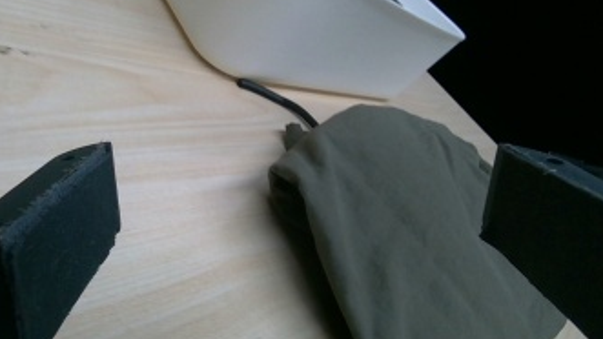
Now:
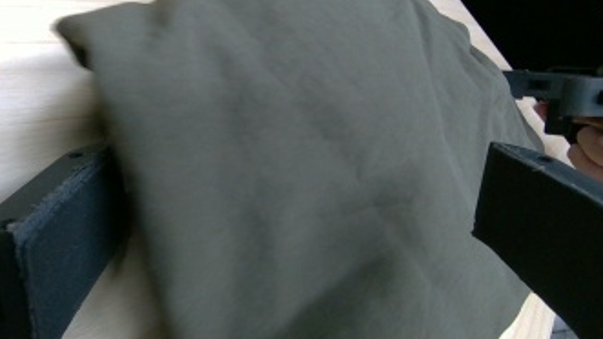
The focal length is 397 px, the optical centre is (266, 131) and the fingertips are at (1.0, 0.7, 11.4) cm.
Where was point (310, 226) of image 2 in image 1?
[403, 271]
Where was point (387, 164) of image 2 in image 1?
[438, 237]
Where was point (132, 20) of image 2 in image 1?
[305, 163]
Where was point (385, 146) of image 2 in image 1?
[436, 228]
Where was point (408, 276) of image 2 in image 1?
[459, 306]
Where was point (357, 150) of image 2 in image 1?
[421, 230]
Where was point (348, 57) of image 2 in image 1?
[411, 177]
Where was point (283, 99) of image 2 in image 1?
[379, 202]
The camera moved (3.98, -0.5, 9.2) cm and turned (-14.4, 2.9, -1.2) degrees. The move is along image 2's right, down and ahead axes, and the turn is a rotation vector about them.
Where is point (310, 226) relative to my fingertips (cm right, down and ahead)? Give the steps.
In image 1: (403, 271)
Lens distortion: small
Corrected for the turn = (403, 271) rotated by (14.4, -2.9, 1.2) degrees = (372, 167)
Parallax in x = 372 - 310 = 62 px
Pixels from centre = 372 - 266 = 106 px
Depth = (focal length * move right - pixels from centre * move ahead) / parallax = (397 * 3.98 - 106 * 9.2) / 62 = (1580.06 - 975.2) / 62 = 604.86 / 62 = 9.8 cm
Right of the camera = (x - centre x) * depth / focal length = (310 - 266) * 9.8 / 397 = 1.1 cm
Down from the camera = (y - centre y) * depth / focal length = (226 - 131) * 9.8 / 397 = 2.3 cm
Offset = (right, down, depth) - fingertips = (1.1, 2.3, 9.8) - (1.0, 0.7, 11.4) = (0.1, 1.6, -1.6) cm
Between the fingers? maybe
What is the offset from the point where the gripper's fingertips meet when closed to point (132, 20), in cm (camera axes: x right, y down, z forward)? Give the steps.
In image 1: (305, 163)
Lens distortion: small
Corrected for the turn = (305, 163) rotated by (14.4, -2.9, 1.2) degrees = (285, 63)
Parallax in x = 285 - 132 = 153 px
Pixels from centre = 285 - 266 = 19 px
Depth = (focal length * move right - pixels from centre * move ahead) / parallax = (397 * 3.98 - 19 * 9.2) / 153 = (1580.06 - 174.8) / 153 = 1405.26 / 153 = 9.2 cm
Right of the camera = (x - centre x) * depth / focal length = (132 - 266) * 9.2 / 397 = -3.1 cm
Down from the camera = (y - centre y) * depth / focal length = (20 - 131) * 9.2 / 397 = -2.6 cm
Offset = (right, down, depth) - fingertips = (-3.1, -2.6, 9.2) - (1.0, 0.7, 11.4) = (-4.1, -3.3, -2.2) cm
Between the fingers? no
